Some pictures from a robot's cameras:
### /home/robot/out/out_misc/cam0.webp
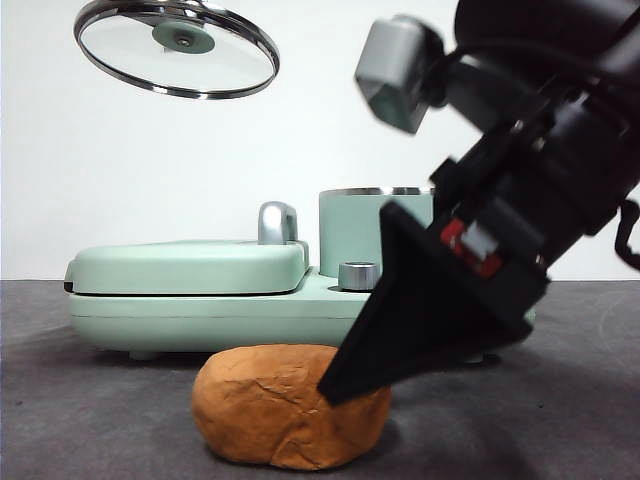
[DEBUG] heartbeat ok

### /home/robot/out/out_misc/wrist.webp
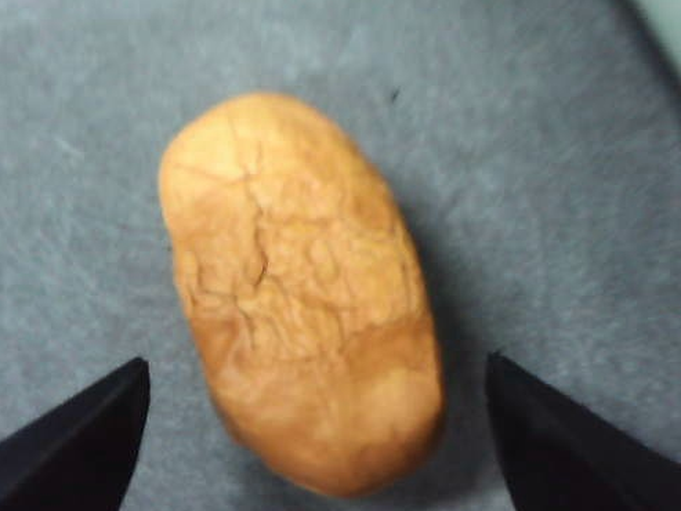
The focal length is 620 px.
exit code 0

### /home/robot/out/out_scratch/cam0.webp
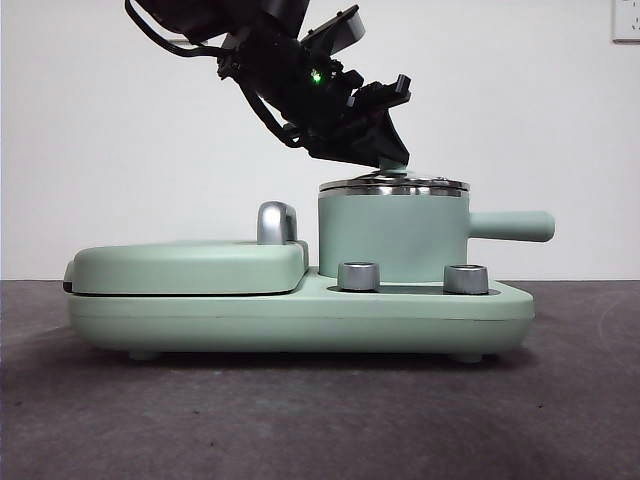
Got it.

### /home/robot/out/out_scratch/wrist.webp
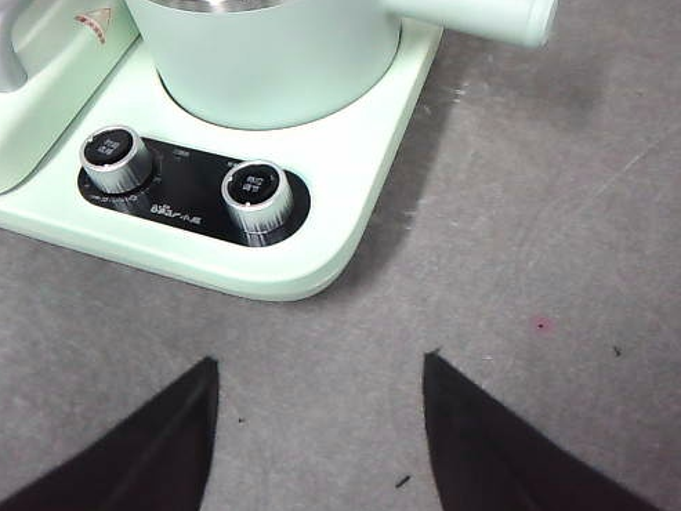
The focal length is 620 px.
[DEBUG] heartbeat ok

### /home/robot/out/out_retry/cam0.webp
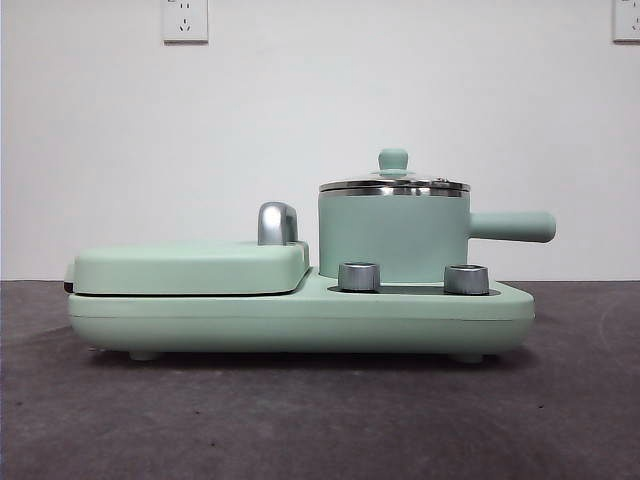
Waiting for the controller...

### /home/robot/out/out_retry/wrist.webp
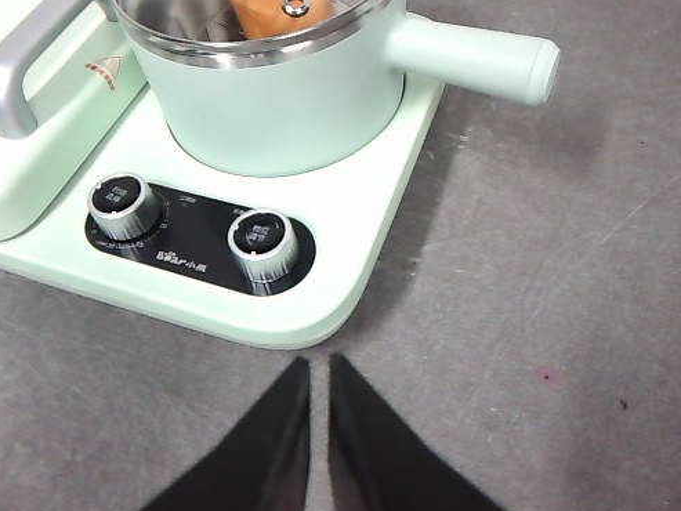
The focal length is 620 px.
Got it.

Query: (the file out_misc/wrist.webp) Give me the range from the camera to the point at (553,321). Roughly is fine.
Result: 163 millimetres.
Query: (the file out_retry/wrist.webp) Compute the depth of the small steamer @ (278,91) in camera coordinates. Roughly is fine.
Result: I'd say 301 millimetres.
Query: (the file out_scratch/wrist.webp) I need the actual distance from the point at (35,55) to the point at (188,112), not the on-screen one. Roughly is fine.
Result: Just about 89 millimetres.
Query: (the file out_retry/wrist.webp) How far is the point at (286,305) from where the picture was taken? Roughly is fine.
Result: 305 millimetres.
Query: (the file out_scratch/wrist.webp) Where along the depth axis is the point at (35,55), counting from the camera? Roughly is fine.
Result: That's 342 millimetres.
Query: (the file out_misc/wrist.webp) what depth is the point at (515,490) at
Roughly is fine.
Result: 111 millimetres from the camera.
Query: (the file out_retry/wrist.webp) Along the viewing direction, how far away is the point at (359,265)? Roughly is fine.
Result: Maybe 315 millimetres.
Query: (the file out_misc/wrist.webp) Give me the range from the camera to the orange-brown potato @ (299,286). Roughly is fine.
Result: I'd say 121 millimetres.
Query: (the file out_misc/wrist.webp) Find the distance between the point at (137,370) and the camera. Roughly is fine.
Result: Estimated at 115 millimetres.
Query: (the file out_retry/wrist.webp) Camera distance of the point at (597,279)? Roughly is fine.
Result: It's 360 millimetres away.
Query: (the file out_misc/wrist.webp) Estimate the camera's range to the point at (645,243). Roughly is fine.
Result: 168 millimetres.
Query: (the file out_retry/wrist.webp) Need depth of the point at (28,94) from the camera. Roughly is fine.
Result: I'd say 344 millimetres.
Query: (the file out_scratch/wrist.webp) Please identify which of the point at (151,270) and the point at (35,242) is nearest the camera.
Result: The point at (151,270) is closer to the camera.
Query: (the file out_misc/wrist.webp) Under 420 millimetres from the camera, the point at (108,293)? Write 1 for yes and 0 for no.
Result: 1
